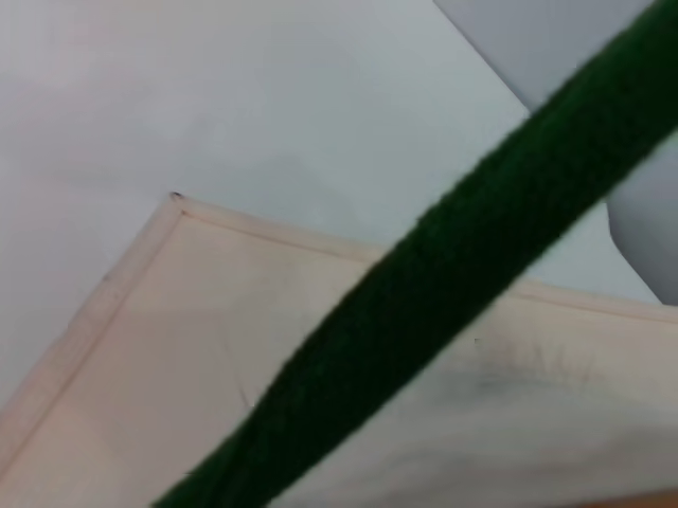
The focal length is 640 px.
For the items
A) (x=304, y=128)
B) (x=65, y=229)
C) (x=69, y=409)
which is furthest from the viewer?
(x=304, y=128)

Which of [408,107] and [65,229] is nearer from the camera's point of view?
[65,229]

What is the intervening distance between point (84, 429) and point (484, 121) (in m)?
0.369

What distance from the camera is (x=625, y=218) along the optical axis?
1.573 ft

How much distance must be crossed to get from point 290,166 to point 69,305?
0.167 meters

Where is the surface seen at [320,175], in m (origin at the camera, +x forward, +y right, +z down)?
(0.425, -0.017, -0.053)

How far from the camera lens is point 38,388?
0.940 feet

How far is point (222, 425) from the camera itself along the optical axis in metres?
0.288

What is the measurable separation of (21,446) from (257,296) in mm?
128

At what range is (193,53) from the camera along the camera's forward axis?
50.0 cm

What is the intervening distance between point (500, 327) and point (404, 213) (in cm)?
10.0

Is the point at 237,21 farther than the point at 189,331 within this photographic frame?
Yes

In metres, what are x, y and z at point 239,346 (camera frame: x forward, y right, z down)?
(0.319, -0.053, 0.045)

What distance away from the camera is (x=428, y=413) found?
313 millimetres

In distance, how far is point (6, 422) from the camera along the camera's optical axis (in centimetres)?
27.4

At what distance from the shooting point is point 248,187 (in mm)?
403

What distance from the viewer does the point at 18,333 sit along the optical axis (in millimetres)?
305

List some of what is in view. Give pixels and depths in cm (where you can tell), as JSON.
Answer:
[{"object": "cream fabric", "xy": [234, 361], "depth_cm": 31.2}, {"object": "handle", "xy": [445, 275]}]
